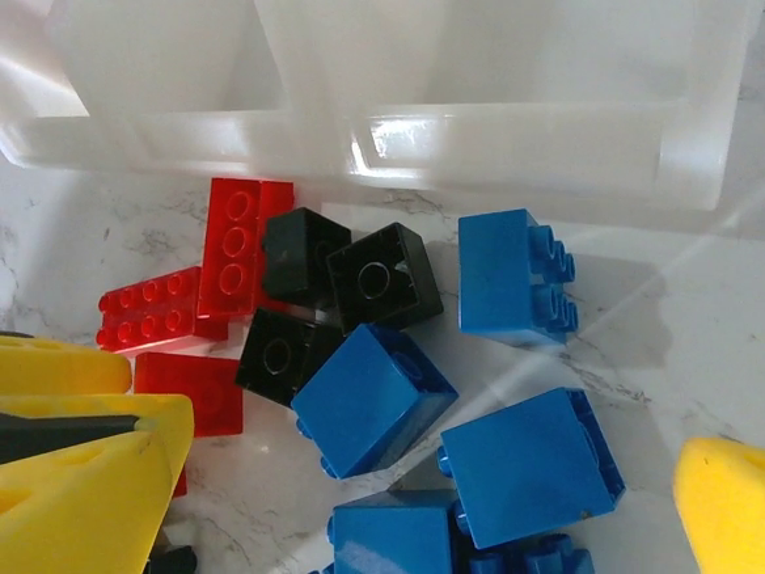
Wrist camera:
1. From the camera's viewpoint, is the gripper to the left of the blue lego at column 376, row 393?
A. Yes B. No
B
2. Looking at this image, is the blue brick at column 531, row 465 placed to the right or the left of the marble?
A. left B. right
A
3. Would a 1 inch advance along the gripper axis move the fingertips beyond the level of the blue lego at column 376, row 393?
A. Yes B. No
B
